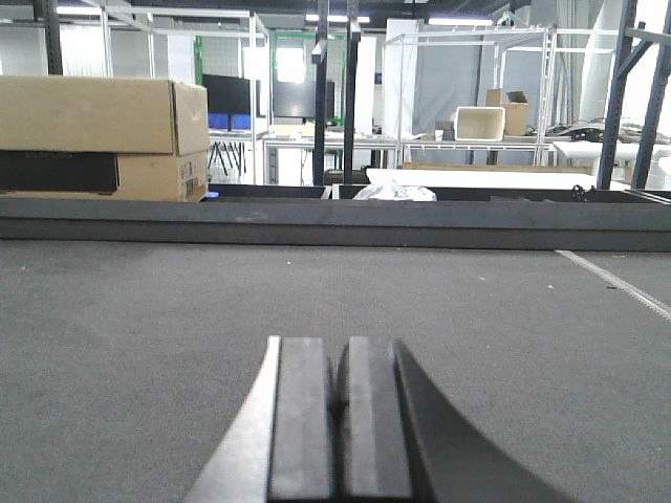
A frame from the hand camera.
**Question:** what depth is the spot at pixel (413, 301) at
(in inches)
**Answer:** That's 26.8 inches.

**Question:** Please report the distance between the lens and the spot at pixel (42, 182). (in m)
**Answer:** Maybe 0.954 meters.

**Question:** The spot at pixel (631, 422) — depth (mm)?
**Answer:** Approximately 428 millimeters.

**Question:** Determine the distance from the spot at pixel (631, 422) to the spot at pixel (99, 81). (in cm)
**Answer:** It comes to 92.2 centimeters.

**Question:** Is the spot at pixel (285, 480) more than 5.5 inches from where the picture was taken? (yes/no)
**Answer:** No

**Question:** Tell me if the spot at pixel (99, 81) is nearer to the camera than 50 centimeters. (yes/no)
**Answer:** No

